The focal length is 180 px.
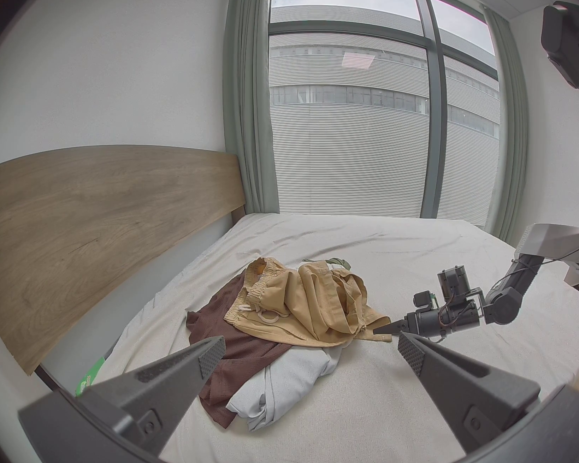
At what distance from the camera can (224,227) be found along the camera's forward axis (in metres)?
1.235

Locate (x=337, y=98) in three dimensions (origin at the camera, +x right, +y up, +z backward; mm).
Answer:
(360, 1070, -1253)

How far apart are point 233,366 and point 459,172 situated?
1964mm

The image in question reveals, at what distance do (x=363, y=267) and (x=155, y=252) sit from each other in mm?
758

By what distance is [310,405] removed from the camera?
229mm

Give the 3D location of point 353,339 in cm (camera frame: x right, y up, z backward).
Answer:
(14.4, -24.7, -36.0)

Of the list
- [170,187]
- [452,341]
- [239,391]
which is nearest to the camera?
[239,391]

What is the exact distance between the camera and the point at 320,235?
97.3cm

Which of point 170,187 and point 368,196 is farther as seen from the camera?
point 368,196

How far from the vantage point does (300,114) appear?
1.328 meters

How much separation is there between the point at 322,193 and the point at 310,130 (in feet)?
1.698

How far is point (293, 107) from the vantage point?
131.9cm

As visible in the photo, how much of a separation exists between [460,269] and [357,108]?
1.482 meters

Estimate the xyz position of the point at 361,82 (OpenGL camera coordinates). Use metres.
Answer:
(0.544, 1.220, -1.185)

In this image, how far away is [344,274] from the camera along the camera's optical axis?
0.442 m

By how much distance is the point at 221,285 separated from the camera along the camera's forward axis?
1.822 feet

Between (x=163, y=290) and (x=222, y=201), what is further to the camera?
(x=222, y=201)

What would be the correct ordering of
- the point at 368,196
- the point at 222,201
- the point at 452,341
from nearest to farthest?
1. the point at 452,341
2. the point at 222,201
3. the point at 368,196

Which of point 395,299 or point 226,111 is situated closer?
point 395,299

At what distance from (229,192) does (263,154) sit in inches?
14.51

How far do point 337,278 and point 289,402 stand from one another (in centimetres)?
28.7

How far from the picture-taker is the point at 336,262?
61.3cm

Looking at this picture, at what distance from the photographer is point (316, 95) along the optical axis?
1.268m
